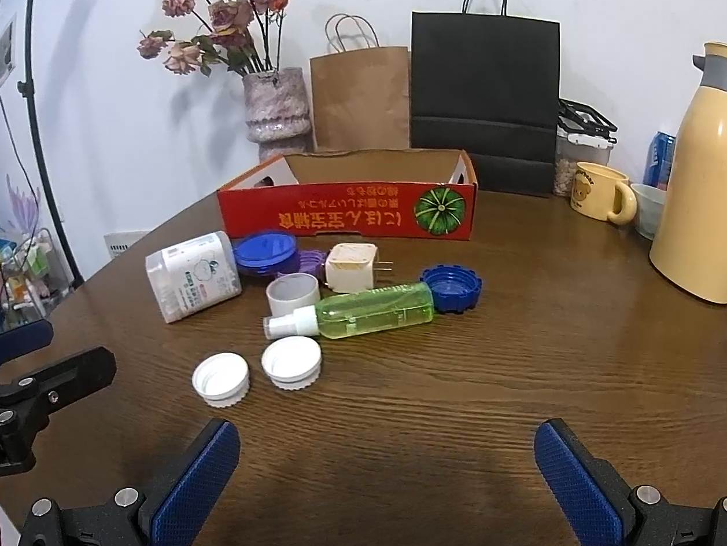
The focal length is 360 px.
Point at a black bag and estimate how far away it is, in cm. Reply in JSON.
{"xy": [484, 102], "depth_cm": 49.9}
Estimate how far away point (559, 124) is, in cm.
48.6
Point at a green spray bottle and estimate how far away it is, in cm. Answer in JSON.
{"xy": [356, 311], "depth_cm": 25.9}
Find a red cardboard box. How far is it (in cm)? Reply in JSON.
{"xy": [347, 212], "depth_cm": 40.4}
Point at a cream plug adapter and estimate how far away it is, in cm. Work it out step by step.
Position in the image: (353, 267)
Opposite edges: (325, 268), (373, 268)
Apparent size = 373 - 325 = 48 px
Physical size: about 4.3 cm
Depth = focal length * physical size / apparent size = 360 * 4.3 / 48 = 32.2 cm
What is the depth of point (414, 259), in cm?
37.2
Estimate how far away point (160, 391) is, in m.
0.227
